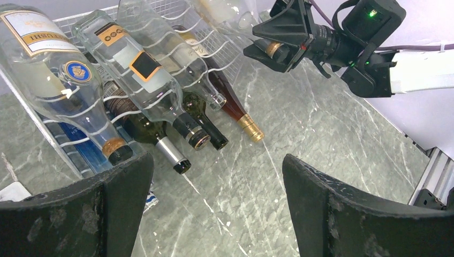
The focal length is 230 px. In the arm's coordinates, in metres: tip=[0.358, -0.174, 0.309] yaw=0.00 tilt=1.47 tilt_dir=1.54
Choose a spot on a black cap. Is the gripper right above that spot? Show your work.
Black cap: at (123, 152)
Spot straight below the gripper: (176, 232)
Gap right in the picture ≈ -0.084 m
Gap up in the picture ≈ 0.059 m
Picture right, in the arm's axes = (cos(yaw), sin(yaw)) = (cos(0.00), sin(0.00)) = (1.000, 0.000)
Picture up, in the arm's axes = (-sin(yaw), cos(yaw)) = (0.000, 1.000)
Move = gap right × picture right + gap up × picture up = -0.084 × (1.000, 0.000) + 0.059 × (0.000, 1.000) = (-0.084, 0.059) m
Target = tip + move = (0.358, -0.174) + (-0.084, 0.059) = (0.274, -0.115) m
Distance to move = √((-0.084)² + 0.059²) = 0.103 m
Lined up (within 0.02 m)? 0.103 ≥ 0.02, so no
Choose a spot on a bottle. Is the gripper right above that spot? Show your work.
Bottle: at (51, 72)
Spot straight below the gripper: (176, 232)
Gap right in the picture ≈ -0.182 m
Gap up in the picture ≈ 0.136 m
Picture right, in the arm's axes = (cos(yaw), sin(yaw)) = (cos(0.00), sin(0.00)) = (1.000, 0.000)
Picture up, in the arm's axes = (-sin(yaw), cos(yaw)) = (0.000, 1.000)
Move = gap right × picture right + gap up × picture up = -0.182 × (1.000, 0.000) + 0.136 × (0.000, 1.000) = (-0.182, 0.136) m
Target = tip + move = (0.358, -0.174) + (-0.182, 0.136) = (0.176, -0.038) m
Distance to move = √((-0.182)² + 0.136²) = 0.227 m
Lined up (within 0.02 m)? 0.227 ≥ 0.02, so no
